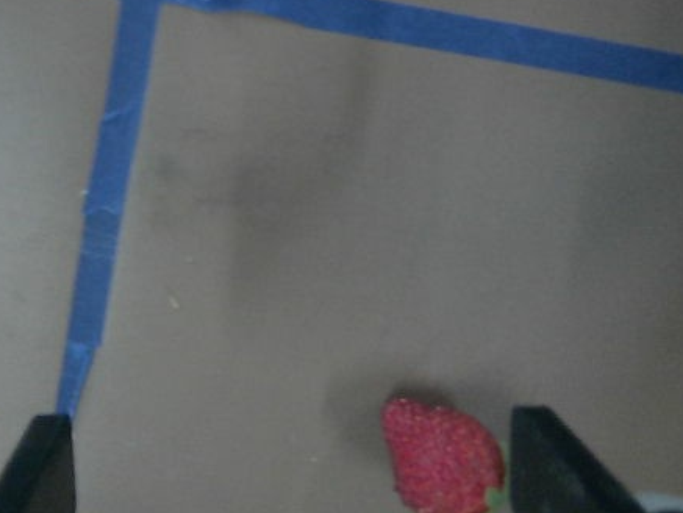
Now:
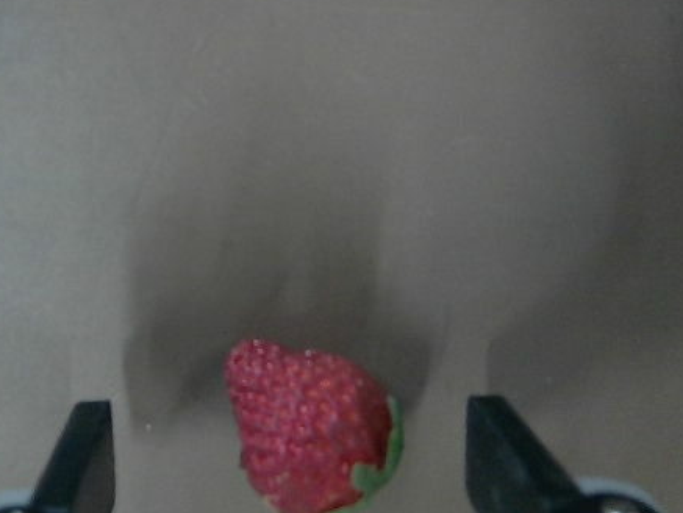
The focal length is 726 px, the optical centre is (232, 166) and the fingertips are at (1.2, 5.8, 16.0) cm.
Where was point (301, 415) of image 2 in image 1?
[447, 453]
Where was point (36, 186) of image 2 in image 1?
[256, 288]
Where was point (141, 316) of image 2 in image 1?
[319, 380]
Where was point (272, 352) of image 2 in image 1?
[417, 408]
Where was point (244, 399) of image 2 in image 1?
[399, 441]
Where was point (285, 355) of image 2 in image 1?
[428, 411]
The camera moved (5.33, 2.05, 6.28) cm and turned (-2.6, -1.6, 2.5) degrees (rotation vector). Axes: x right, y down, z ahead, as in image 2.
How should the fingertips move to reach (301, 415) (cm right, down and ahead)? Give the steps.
In image 1: (447, 453)
Lens distortion: small
With the camera's turn undone = (447, 453) rotated by (2.6, 1.6, -2.5) degrees = (477, 408)
Disparity in x = 477 - 301 = 176 px
Pixels from centre = 477 - 232 = 245 px
Depth = (focal length · move right - pixels from centre · move ahead) / disparity = (726 · 5.33 - 245 · 6.28) / 176 = (3869.58 - 1538.6) / 176 = 2330.98 / 176 = 13.2 cm
Right of the camera = (x - centre x) · depth / focal length = (301 - 232) · 13.2 / 726 = 1.3 cm
Down from the camera = (y - centre y) · depth / focal length = (415 - 166) · 13.2 / 726 = 4.5 cm
Offset = (right, down, depth) - fingertips = (1.3, 4.5, 13.2) - (1.2, 5.8, 16.0) = (0.1, -1.3, -2.8) cm
Would the fingertips close on that exact spot? maybe
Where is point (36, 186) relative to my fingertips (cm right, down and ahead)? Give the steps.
In image 1: (256, 288)
Lens distortion: small
With the camera's turn undone = (256, 288) rotated by (2.6, 1.6, -2.5) degrees = (281, 253)
Disparity in x = 281 - 36 = 245 px
Pixels from centre = 281 - 232 = 49 px
Depth = (focal length · move right - pixels from centre · move ahead) / disparity = (726 · 5.33 - 49 · 6.28) / 245 = (3869.58 - 307.72) / 245 = 3561.86 / 245 = 14.5 cm
Right of the camera = (x - centre x) · depth / focal length = (36 - 232) · 14.5 / 726 = -3.9 cm
Down from the camera = (y - centre y) · depth / focal length = (186 - 166) · 14.5 / 726 = 0.4 cm
Offset = (right, down, depth) - fingertips = (-3.9, 0.4, 14.5) - (1.2, 5.8, 16.0) = (-5.1, -5.4, -1.5) cm
Would the fingertips close on that exact spot? no
